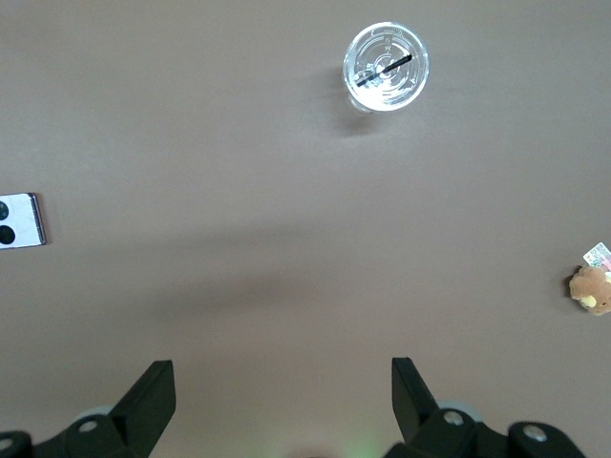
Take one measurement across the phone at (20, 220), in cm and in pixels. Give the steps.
Physical span ≈ 8.5 cm
Edges: (17, 194), (23, 246)
Span in pixels = √((23 − 17)² + (246 − 194)²) = 52 px
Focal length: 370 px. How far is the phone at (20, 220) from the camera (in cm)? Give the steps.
Distance from the camera = focal length × physical span / span in pixels = 370 × 8.5 / 52 = 60.5 cm
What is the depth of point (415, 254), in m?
0.601
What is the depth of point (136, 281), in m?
0.621
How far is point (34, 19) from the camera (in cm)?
55.5
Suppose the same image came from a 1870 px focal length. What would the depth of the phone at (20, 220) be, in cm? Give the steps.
Distance from the camera = focal length × physical span / span in pixels = 1870 × 8.5 / 52 = 305.7 cm
